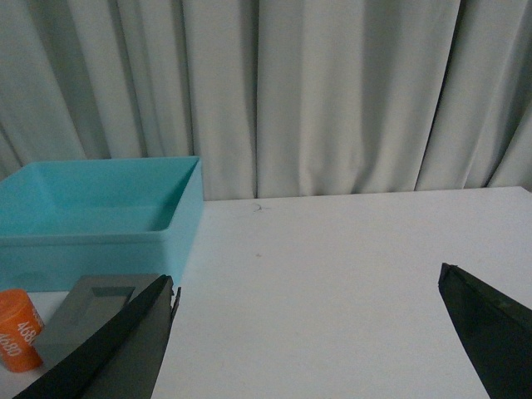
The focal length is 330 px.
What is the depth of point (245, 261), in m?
0.510
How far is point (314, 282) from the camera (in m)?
0.468
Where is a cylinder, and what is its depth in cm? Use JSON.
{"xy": [16, 327], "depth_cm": 33.4}
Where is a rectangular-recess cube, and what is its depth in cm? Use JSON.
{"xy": [87, 312], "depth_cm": 34.4}
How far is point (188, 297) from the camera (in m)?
0.451
